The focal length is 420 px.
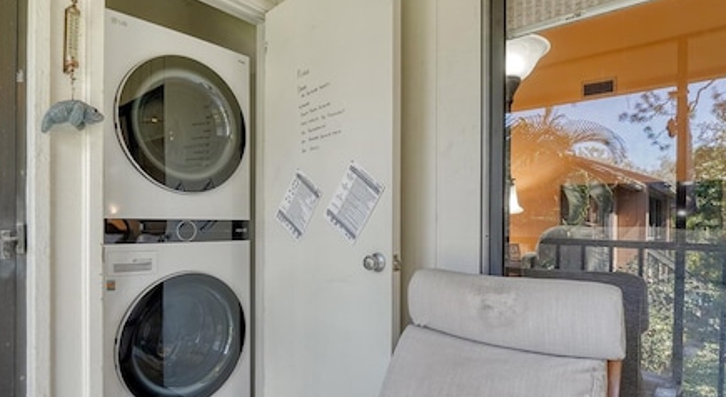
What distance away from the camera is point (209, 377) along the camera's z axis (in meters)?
1.81

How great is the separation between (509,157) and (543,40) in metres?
0.38

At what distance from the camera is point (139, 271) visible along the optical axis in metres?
1.59

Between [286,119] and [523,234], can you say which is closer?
[523,234]

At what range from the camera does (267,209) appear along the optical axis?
6.18ft

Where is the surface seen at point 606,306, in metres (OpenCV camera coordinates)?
(0.52, 0.24, 0.95)

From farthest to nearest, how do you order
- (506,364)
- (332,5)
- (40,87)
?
(332,5), (40,87), (506,364)

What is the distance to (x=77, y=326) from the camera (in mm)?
1364

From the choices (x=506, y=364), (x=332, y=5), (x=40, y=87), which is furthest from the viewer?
(x=332, y=5)

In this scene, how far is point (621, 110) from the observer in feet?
4.16

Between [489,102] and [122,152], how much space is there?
1361 millimetres

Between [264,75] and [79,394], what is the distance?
1.50m

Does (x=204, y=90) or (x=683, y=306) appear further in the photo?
(x=204, y=90)

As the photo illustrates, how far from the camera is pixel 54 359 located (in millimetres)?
1304

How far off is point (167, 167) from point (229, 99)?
44 centimetres

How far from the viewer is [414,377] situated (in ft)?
3.66

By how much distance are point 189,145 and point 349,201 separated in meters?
0.79

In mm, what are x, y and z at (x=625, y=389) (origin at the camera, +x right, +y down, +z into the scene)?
(741, 550, 1244)

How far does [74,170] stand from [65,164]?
33mm

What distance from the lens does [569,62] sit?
1.37m

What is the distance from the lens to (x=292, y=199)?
1.76 metres

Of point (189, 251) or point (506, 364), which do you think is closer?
point (506, 364)

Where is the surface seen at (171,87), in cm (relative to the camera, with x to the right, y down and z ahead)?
(-82, -47, 173)
